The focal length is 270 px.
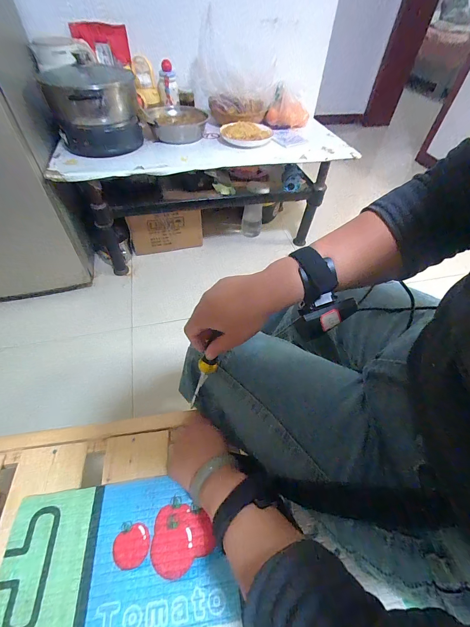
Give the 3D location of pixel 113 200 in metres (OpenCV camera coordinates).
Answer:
(-0.417, -0.389, 0.935)

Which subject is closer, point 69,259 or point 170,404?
point 170,404

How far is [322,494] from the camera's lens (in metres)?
0.283

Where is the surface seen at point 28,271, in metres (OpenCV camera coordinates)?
(-0.766, -0.156, 1.006)

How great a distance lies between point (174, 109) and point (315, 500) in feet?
4.332

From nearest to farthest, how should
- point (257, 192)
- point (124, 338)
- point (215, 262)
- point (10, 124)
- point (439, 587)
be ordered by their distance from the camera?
1. point (439, 587)
2. point (10, 124)
3. point (124, 338)
4. point (257, 192)
5. point (215, 262)

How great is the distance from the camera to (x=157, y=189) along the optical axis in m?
0.950

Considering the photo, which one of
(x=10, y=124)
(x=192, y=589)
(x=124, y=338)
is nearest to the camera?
(x=192, y=589)

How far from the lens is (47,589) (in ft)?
1.008

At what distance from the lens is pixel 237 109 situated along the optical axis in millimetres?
1052

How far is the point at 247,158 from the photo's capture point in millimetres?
1011

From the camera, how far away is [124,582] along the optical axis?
0.313 metres

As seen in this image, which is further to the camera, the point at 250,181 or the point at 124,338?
the point at 250,181

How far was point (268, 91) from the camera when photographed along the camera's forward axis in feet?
3.452

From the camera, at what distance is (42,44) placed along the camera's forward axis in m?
0.862

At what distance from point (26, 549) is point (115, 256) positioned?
102.6cm

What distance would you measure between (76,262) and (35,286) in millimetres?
174

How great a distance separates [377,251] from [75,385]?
95.6cm

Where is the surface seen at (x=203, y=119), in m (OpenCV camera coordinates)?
(-0.117, -0.716, 1.003)

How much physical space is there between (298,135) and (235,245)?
20.56 inches

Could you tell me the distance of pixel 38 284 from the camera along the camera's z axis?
1.053 m

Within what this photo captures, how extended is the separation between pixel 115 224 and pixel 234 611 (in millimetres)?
1139

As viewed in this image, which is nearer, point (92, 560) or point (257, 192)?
point (92, 560)
